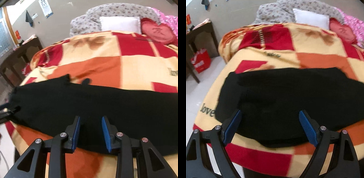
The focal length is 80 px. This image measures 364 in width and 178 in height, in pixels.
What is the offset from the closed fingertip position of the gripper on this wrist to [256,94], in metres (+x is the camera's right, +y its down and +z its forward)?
(-0.023, -0.028, 0.003)

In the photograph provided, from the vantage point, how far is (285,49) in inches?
10.89

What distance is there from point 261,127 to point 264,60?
7.66 inches

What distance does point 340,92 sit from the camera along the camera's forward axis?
5.44 inches

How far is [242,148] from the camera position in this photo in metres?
0.106

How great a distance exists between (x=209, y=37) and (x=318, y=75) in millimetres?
1824

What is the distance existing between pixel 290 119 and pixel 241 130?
2.91 inches

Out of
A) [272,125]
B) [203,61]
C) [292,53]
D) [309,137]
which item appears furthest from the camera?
[203,61]

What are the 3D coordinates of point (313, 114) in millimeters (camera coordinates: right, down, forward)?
(62, 41, 120)

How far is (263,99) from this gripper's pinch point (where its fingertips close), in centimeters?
2.2

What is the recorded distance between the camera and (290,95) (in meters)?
0.140

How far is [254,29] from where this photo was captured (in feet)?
1.527

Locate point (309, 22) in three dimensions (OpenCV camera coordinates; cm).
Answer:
(33.5, -62.4, 55.9)

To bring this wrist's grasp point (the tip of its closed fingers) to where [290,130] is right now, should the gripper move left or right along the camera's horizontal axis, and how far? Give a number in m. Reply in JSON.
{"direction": "right", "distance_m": 0.030}

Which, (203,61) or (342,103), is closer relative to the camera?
(342,103)

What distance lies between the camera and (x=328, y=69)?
0.190 meters

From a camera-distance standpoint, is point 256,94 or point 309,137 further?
point 256,94

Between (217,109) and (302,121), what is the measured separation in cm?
14.5

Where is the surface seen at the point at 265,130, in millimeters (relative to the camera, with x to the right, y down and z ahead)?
(-13, 59, 108)

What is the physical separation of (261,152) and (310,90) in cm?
13.3

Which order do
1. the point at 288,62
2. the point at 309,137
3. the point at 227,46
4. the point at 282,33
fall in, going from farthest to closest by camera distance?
1. the point at 227,46
2. the point at 282,33
3. the point at 288,62
4. the point at 309,137

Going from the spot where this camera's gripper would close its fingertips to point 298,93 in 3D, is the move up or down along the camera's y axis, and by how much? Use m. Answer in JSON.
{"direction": "up", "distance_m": 0.029}

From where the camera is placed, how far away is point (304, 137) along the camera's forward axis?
4.25 inches

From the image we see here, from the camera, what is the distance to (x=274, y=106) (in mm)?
128

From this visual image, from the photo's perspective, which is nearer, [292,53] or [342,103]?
[342,103]

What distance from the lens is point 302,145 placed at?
11.0cm

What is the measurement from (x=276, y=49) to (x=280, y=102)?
0.216 metres
